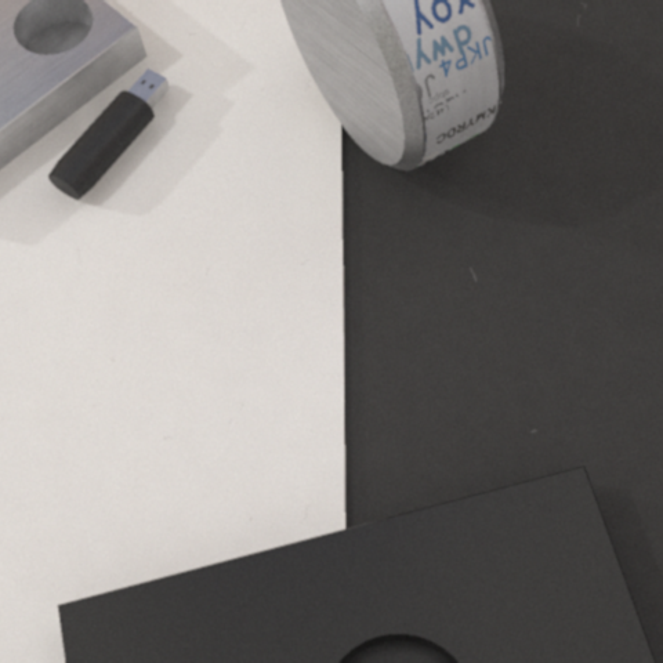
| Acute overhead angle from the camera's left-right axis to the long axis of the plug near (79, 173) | 56° |
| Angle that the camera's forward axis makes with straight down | 26° |
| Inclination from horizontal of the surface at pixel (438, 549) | 0° |
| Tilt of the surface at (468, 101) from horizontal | 82° |
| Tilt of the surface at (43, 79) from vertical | 90° |
